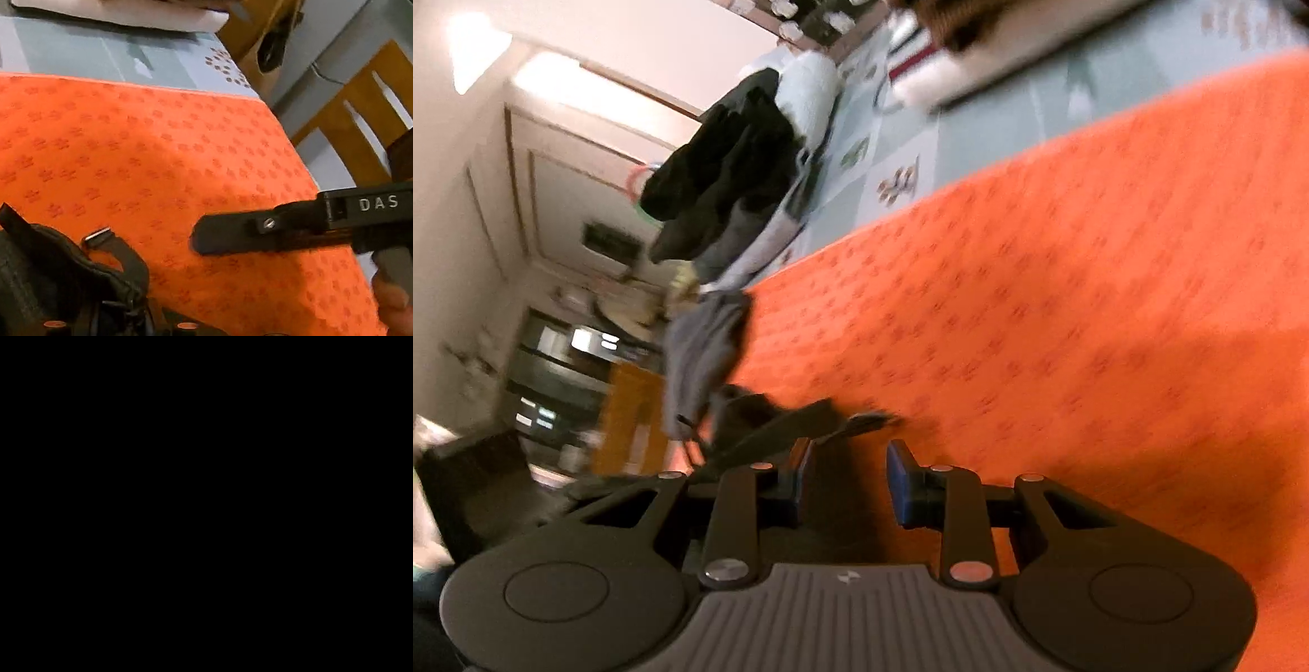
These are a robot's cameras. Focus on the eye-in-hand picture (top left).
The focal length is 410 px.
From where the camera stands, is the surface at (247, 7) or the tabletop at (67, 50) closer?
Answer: tabletop at (67, 50)
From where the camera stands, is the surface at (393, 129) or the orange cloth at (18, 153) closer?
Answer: orange cloth at (18, 153)
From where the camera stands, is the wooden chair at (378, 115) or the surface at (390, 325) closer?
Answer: surface at (390, 325)
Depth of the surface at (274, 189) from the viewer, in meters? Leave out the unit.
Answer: 0.420
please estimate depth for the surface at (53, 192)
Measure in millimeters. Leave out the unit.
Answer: 268
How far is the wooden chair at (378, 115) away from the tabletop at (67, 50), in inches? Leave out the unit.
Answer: 34.0
